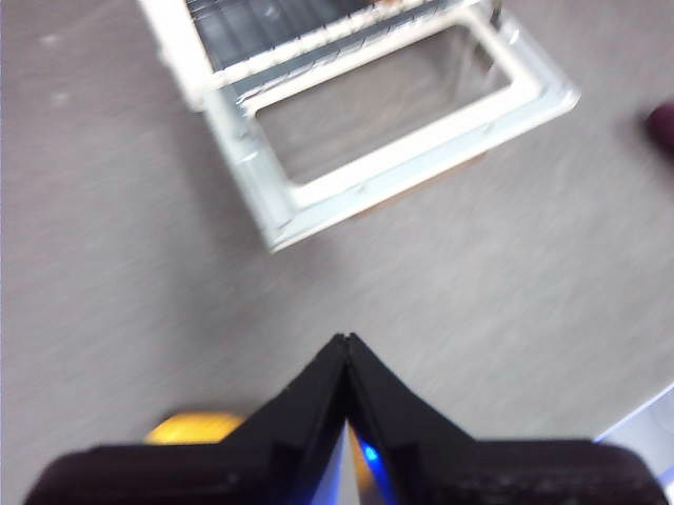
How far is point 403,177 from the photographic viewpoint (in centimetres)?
38.5

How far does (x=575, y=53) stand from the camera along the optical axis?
0.491m

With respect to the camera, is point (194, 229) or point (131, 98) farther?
point (131, 98)

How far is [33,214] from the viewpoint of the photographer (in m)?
0.435

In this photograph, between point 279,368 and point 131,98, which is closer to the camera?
point 279,368

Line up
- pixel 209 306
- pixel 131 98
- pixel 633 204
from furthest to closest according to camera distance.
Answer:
1. pixel 131 98
2. pixel 633 204
3. pixel 209 306

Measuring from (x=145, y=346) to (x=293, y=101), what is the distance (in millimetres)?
266

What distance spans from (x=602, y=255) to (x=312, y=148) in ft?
0.920

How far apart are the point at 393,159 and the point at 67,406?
0.328 m

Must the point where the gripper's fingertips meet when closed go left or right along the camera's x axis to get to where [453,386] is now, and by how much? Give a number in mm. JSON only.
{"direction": "right", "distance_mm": 87}

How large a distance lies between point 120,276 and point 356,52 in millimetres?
295

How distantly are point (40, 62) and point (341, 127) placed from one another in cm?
31.7

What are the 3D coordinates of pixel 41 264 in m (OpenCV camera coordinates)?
(-0.265, 0.010, 0.420)

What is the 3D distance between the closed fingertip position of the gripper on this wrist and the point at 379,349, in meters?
0.281

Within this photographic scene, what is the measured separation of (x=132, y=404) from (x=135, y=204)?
0.176 meters

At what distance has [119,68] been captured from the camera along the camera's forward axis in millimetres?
486

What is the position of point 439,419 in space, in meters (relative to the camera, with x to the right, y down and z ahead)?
(0.017, 0.030, 0.085)

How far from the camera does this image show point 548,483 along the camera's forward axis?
5.1 cm

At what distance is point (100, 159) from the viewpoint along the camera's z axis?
1.487 ft

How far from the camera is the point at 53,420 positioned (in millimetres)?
378

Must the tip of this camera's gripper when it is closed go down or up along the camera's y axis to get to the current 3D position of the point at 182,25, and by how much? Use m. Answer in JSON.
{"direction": "up", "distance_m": 0.194}

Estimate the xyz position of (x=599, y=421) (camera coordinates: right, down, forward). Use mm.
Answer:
(202, 134, 382)

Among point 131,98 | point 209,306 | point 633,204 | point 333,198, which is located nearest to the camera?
point 333,198

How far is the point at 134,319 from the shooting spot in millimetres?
405

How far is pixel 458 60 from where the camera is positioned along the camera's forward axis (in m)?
0.486

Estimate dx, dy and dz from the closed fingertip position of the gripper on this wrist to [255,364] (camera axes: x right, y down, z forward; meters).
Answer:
(-0.074, 0.062, 0.270)

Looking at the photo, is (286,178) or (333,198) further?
(286,178)
